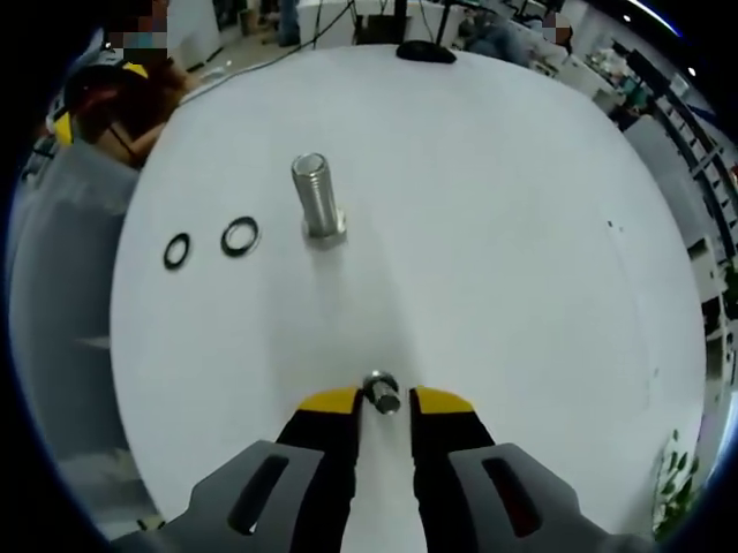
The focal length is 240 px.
Quick one: depth of the spot at pixel (554, 199)?
A: 69 mm
B: 198 mm
C: 117 mm
Answer: B
Is the spot at pixel (308, 137) more than 100 mm from where the picture was taken?
A: No
B: Yes
Answer: B
The spot at pixel (488, 106) — depth?
A: 247 mm
B: 126 mm
Answer: A
The spot at pixel (431, 409) vs the spot at pixel (477, 230), which is nearer the lens?
A: the spot at pixel (477, 230)
B: the spot at pixel (431, 409)
Answer: B
Work out how far the spot at pixel (424, 289) is from the camera's viewpoint.
A: 264 mm
B: 160 mm
Answer: B
